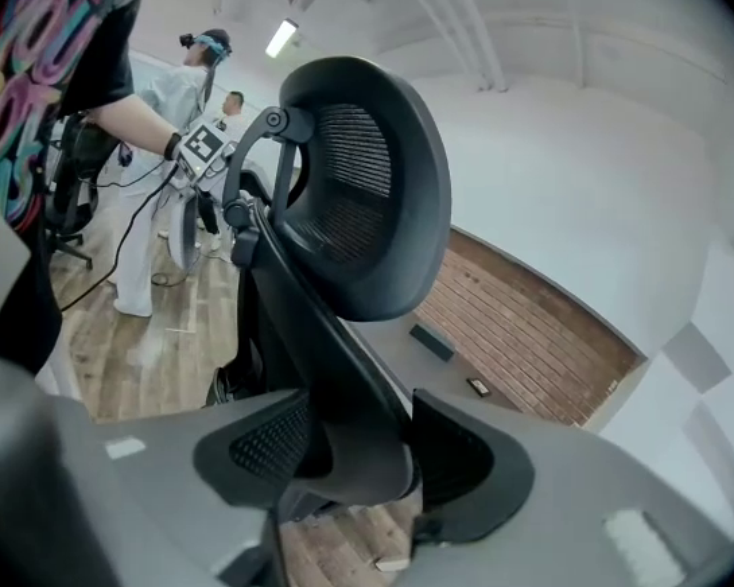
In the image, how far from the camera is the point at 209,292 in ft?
4.604

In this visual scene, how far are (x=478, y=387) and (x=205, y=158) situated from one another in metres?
1.268

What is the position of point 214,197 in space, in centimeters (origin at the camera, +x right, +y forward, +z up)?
(-27.1, 29.2, 17.3)

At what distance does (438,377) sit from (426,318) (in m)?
0.617

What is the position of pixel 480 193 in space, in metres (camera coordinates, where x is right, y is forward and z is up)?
(0.762, 1.196, 0.671)

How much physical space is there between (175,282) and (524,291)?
242.5cm

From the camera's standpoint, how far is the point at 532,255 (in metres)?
0.955

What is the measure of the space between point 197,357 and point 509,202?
2.069 metres

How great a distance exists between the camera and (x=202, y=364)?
0.913 m

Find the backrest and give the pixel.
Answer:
[358, 179]

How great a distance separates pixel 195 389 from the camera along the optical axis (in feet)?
2.562

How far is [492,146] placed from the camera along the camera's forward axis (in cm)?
115.1

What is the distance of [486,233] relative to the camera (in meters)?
1.146

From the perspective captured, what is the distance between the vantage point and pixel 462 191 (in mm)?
1280

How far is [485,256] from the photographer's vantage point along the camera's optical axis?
1.192 metres
